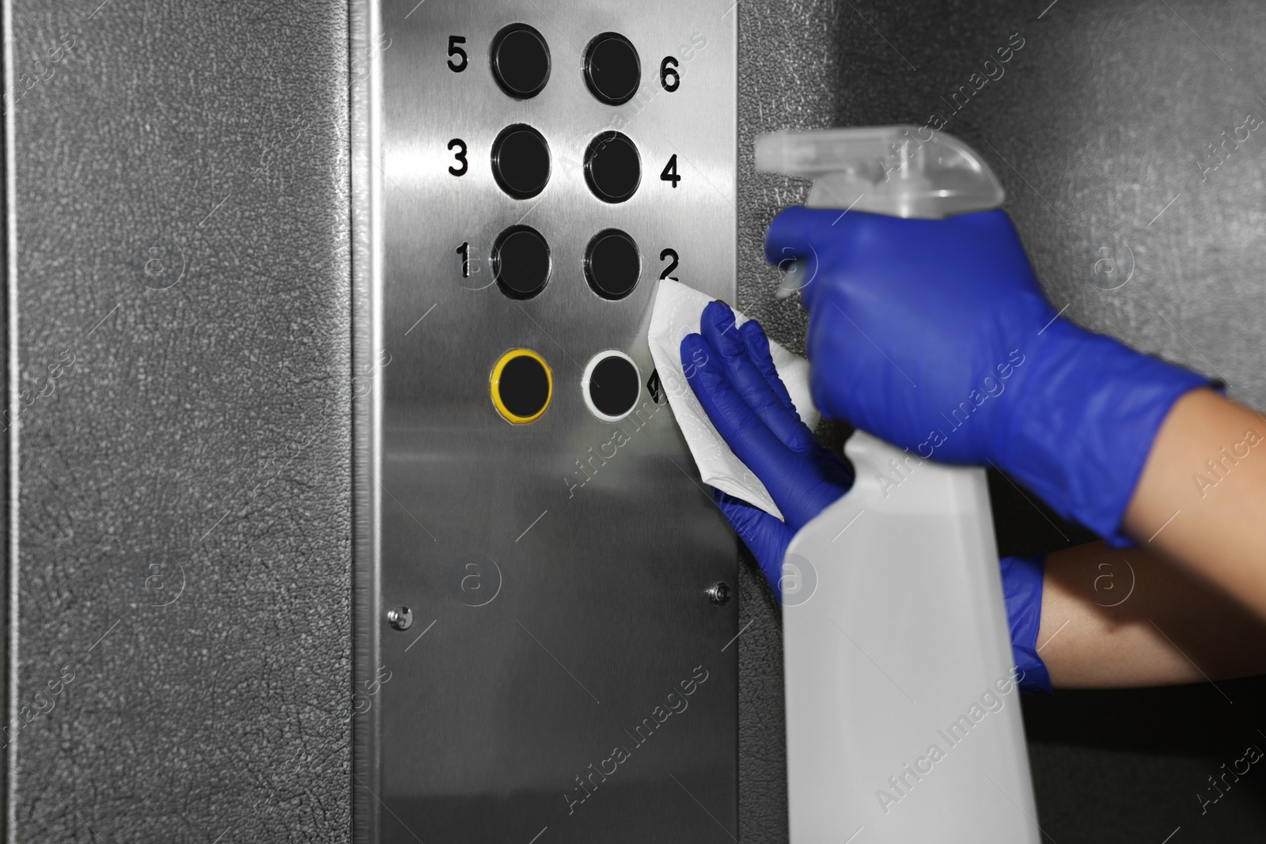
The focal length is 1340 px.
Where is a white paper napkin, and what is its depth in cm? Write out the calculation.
Location: (687, 406)
Opposite edges: (660, 282), (778, 518)
Apparent size = sqrt((778 - 660)**2 + (518 - 282)**2) = 264 px
Actual size ~ 12.4 cm
Depth = focal length * actual size / apparent size = 1340 * 12.4 / 264 = 62.9 cm
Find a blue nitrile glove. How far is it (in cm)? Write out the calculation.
Location: (974, 356)
Opposite edges: (769, 230), (1145, 458)
Apparent size = sqrt((1145 - 769)**2 + (458 - 230)**2) = 440 px
Actual size ~ 17.9 cm
Depth = focal length * actual size / apparent size = 1340 * 17.9 / 440 = 54.5 cm
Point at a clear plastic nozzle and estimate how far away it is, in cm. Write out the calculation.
Location: (885, 171)
Opposite edges: (756, 153), (1002, 186)
Apparent size = sqrt((1002 - 756)**2 + (186 - 153)**2) = 248 px
Actual size ~ 10.1 cm
Depth = focal length * actual size / apparent size = 1340 * 10.1 / 248 = 54.6 cm
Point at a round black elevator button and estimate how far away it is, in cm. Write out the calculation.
Location: (521, 160)
Opposite edges: (517, 123), (525, 198)
Apparent size = sqrt((525 - 517)**2 + (198 - 123)**2) = 75 px
Actual size ~ 3.3 cm
Depth = focal length * actual size / apparent size = 1340 * 3.3 / 75 = 59.0 cm
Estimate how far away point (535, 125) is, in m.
0.60
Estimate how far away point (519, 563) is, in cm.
59.8
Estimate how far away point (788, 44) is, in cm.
70.4
